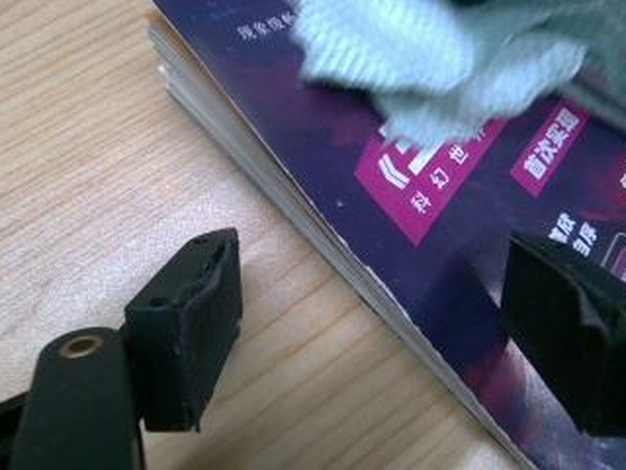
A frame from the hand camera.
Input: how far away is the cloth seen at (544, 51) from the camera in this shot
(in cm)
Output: ~10.3 cm
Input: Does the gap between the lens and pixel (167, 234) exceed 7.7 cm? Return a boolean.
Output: True
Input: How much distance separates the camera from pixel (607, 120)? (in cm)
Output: ~11.9 cm
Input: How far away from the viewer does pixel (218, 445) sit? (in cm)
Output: ~9.6 cm
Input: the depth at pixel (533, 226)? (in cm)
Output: ~9.5 cm
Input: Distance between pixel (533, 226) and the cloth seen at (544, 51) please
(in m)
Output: ~0.045 m
